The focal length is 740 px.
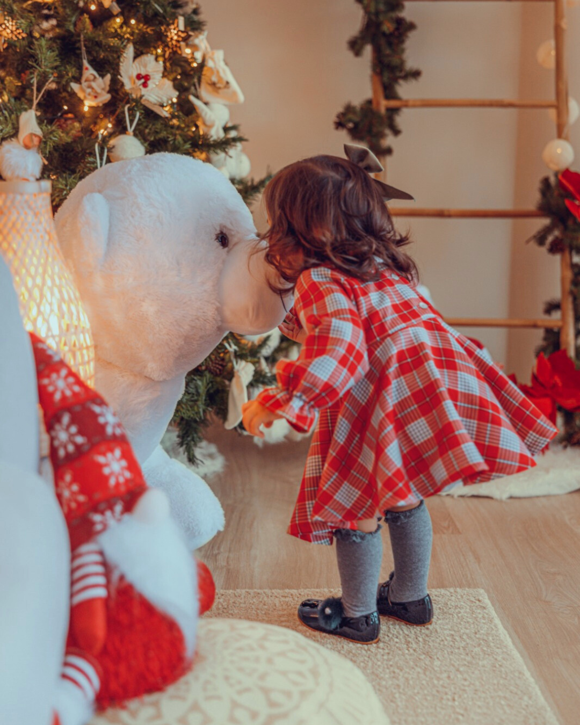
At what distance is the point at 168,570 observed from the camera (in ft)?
1.93

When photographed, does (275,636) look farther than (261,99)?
No

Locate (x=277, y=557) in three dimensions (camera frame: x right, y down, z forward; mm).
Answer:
(-25, 389, 1466)

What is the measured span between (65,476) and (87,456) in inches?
1.0

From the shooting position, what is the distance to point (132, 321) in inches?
44.8

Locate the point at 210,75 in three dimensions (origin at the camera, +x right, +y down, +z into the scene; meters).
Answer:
(-0.17, -0.62, 1.59)

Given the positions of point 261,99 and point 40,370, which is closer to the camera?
point 40,370

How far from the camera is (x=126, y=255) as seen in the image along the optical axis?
3.66 ft

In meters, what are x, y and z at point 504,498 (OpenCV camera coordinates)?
(0.51, 0.33, 1.77)

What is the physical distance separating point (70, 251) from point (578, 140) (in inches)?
64.5

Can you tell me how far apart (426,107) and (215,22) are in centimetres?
78

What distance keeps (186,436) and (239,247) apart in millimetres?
632

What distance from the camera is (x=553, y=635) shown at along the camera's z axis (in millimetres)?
1181

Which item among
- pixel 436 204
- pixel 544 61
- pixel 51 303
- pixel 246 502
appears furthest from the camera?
pixel 436 204

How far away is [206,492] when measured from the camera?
1.35 m

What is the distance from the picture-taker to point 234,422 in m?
1.66

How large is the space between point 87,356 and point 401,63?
153 centimetres

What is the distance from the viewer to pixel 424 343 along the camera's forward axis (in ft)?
3.53

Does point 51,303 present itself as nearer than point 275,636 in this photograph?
No

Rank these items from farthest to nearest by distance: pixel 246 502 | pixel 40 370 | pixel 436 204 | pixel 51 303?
pixel 436 204, pixel 246 502, pixel 51 303, pixel 40 370

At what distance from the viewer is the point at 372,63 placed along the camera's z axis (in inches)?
85.1

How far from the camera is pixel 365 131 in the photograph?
2.13m

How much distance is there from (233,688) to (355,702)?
0.37 feet
